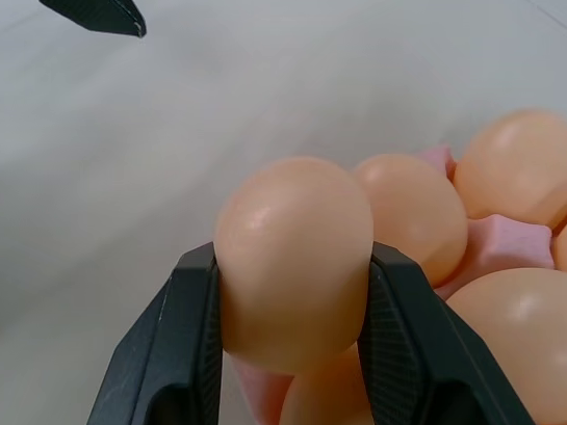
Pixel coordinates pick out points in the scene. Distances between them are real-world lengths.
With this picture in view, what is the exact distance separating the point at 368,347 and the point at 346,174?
0.036 meters

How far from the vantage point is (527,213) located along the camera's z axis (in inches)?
4.87

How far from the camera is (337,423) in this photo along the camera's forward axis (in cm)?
8.8

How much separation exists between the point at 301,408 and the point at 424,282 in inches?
1.65

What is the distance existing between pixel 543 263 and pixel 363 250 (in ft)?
0.207

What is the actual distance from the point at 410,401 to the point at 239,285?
34 mm

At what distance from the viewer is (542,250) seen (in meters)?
0.114

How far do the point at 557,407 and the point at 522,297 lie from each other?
2.3 centimetres

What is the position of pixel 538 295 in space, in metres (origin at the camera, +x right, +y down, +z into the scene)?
(0.057, 0.019, 0.093)

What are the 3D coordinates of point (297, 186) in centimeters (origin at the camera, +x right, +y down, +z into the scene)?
(0.3, -0.5, 8.2)

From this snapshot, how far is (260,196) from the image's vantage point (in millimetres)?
82

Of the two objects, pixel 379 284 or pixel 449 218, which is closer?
pixel 379 284

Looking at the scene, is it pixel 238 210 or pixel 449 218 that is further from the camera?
pixel 449 218

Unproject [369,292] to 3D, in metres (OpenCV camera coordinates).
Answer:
(0.017, 0.016, 0.080)

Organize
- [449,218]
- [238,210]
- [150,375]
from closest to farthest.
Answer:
[150,375], [238,210], [449,218]

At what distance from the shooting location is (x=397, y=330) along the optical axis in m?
0.065

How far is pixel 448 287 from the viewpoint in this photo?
12.0 centimetres

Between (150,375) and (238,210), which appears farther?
(238,210)

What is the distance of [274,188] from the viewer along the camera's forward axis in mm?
82

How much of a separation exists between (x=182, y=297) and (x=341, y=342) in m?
0.033

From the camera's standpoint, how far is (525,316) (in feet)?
0.296

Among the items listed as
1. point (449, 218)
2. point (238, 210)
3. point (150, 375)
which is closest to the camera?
point (150, 375)

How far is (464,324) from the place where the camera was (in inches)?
2.58
